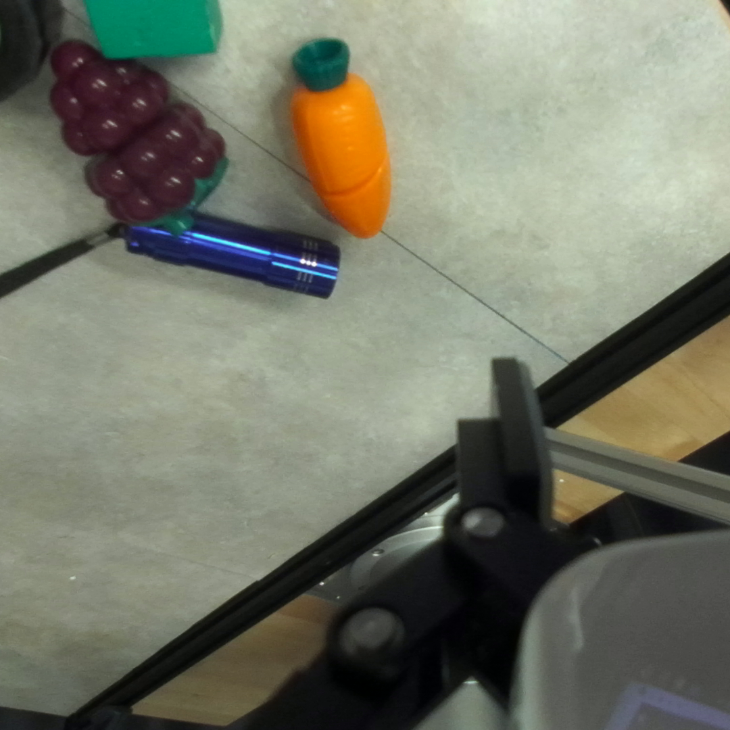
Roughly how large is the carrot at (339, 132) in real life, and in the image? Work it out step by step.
Physical span ≈ 7.9 cm
Endpoints: (315, 40), (367, 237)
Span in pixels = √((367 - 315)² + (237 - 40)²) = 204 px
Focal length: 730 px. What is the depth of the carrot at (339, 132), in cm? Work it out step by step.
Distance from the camera = focal length × physical span / span in pixels = 730 × 7.9 / 204 = 28.3 cm
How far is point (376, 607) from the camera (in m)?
0.098
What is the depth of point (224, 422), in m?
0.419
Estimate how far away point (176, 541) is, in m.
0.500
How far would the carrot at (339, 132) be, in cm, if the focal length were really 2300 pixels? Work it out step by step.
Distance from the camera = focal length × physical span / span in pixels = 2300 × 7.9 / 204 = 89.1 cm
